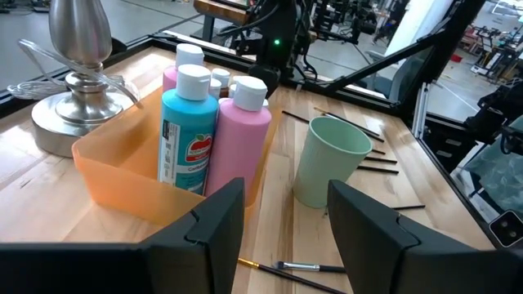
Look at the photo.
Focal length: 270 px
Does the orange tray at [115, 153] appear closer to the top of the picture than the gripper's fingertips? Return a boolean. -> true
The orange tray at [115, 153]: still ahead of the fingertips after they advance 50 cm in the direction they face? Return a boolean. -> false
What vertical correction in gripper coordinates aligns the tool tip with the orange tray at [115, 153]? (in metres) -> 0.060 down
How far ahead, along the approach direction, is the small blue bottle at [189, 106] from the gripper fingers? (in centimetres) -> 12.3
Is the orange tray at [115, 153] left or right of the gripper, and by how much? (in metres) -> 0.192 left
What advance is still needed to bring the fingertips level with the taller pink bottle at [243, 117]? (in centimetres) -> 12.8
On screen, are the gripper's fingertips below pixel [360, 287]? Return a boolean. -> false
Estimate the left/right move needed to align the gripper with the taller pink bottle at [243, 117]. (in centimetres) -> 2.7 left
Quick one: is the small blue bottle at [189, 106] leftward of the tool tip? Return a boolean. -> true
